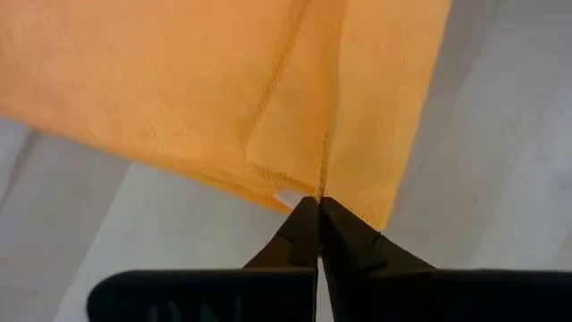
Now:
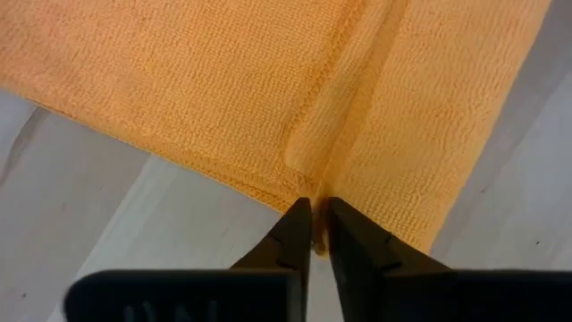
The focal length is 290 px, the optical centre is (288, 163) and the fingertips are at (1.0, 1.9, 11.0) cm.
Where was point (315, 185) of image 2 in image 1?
[278, 176]
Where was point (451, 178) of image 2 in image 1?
[395, 160]
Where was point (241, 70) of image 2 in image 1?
[202, 84]
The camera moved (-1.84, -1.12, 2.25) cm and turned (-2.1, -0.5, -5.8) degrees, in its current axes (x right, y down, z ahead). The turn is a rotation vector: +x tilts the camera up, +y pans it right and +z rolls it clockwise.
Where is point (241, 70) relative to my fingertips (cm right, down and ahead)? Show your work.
In image 1: (202, 84)
Lens distortion: small
With the camera's turn undone = (202, 84) rotated by (2.1, 0.5, 5.8) degrees = (213, 64)
Parallax in x = 213 - 241 = -28 px
Pixels from centre = 213 - 288 = -75 px
Depth = (focal length · move right - pixels from centre · move ahead) / parallax = (290 · (-1.84) - (-75) · 2.25) / (-28) = (-533.6 - (-168.75)) / (-28) = -364.85 / (-28) = 13.0 cm
Right of the camera = (x - centre x) · depth / focal length = (241 - 288) · 13.0 / 290 = -2.1 cm
Down from the camera = (y - centre y) · depth / focal length = (70 - 163) · 13.0 / 290 = -4.2 cm
From the fingertips = (right, down, depth) - fingertips = (-2.1, -4.2, 13.0) - (1.0, 1.9, 11.0) = (-3.1, -6.1, 2.0) cm
Is that point where the fingertips would close? no
